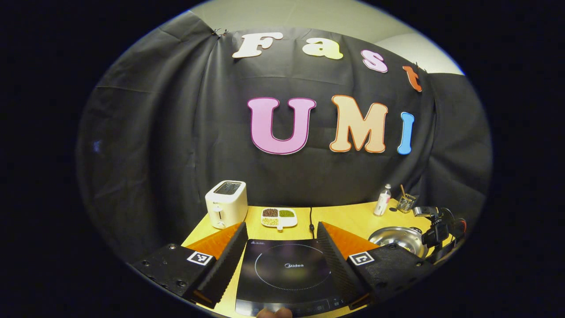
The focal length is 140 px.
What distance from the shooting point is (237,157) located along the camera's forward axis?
653 millimetres

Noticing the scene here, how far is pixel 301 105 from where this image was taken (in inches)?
22.85

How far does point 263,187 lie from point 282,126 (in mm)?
345

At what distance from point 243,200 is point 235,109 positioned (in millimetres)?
472

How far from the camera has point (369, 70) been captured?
0.508m

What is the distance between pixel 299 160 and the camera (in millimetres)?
641

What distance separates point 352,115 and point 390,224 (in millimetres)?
607

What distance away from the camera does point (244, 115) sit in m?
0.610

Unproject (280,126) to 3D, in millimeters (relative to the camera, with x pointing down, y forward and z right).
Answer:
(-177, 611, -12)

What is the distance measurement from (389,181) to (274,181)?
670mm

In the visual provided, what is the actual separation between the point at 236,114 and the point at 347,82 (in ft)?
1.882

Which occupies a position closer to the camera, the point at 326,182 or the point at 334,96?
the point at 334,96

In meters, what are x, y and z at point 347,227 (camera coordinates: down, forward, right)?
(0.311, 0.480, 0.266)

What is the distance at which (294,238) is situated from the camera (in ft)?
1.423

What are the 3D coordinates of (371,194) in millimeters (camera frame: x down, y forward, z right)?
(220, 669, 505)

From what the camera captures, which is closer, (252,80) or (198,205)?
(252,80)

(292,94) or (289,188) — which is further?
(289,188)

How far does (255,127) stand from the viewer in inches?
24.30

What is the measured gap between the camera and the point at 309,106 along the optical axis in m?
0.579

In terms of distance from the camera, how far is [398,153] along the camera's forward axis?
60.3 centimetres

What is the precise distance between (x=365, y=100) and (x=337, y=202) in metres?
0.616
